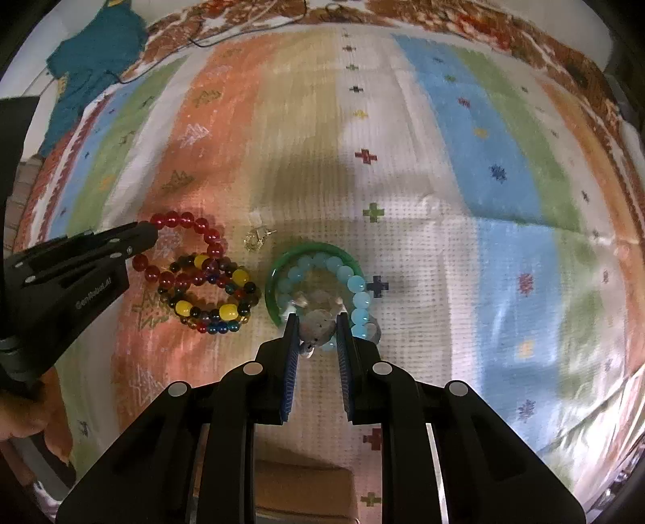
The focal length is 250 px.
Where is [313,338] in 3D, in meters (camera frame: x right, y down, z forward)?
(-0.004, 0.037, 0.119)

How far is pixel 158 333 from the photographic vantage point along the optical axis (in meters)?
0.171

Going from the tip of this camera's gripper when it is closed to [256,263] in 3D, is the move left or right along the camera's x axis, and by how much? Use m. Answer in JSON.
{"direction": "left", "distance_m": 0.051}

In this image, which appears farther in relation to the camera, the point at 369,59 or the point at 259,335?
the point at 369,59

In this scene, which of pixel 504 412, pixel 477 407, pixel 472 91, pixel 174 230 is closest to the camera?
pixel 477 407

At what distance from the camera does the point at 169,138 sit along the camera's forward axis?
23.3cm

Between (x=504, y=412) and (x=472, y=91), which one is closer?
(x=504, y=412)

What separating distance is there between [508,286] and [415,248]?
0.093m

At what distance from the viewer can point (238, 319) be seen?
0.564 ft

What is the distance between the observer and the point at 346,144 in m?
0.207

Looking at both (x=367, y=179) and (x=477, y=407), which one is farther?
(x=367, y=179)

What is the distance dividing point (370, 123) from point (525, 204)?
0.179 m

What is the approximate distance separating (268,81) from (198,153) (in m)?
0.133

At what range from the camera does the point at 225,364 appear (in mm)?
165

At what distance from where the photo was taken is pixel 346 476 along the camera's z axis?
5.21 inches

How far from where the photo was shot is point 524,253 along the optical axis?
16.9cm

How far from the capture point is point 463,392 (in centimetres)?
6.0

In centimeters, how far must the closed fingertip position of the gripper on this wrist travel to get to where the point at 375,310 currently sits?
5.4

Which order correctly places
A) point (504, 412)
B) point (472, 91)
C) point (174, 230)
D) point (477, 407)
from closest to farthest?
point (477, 407)
point (504, 412)
point (174, 230)
point (472, 91)

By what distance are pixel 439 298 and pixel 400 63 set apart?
0.319 m

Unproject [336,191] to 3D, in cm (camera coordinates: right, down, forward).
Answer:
(1.1, -5.7, 19.1)

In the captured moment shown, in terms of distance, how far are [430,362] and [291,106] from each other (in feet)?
0.903

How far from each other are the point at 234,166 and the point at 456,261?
0.211 meters

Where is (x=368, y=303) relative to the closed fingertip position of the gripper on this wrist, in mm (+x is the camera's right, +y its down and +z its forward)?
(29, -11, 28)

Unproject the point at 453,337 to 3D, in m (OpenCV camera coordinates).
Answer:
(0.096, 0.054, 0.157)

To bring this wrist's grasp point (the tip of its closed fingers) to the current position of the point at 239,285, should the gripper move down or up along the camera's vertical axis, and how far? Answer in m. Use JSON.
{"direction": "up", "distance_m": 0.020}

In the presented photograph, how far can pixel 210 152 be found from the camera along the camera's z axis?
22.1cm
